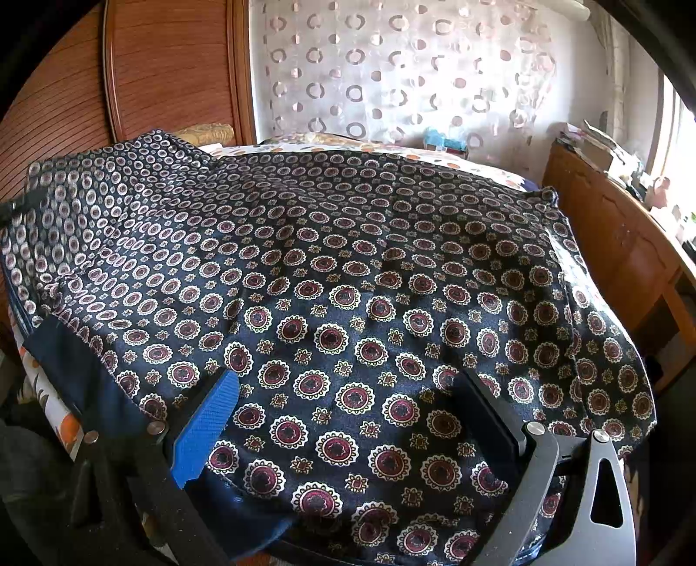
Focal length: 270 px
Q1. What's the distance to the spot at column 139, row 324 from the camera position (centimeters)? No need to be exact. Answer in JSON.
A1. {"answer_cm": 14}

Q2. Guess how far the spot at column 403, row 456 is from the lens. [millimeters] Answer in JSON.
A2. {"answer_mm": 96}

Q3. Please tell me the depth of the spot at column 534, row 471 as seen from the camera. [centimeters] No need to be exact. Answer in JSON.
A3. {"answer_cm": 5}

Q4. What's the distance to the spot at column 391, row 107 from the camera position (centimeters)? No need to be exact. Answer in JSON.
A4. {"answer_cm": 157}

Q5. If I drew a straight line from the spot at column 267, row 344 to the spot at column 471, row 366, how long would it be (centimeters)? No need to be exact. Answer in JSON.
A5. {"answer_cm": 10}

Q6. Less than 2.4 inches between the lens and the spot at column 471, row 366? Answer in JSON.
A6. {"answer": false}

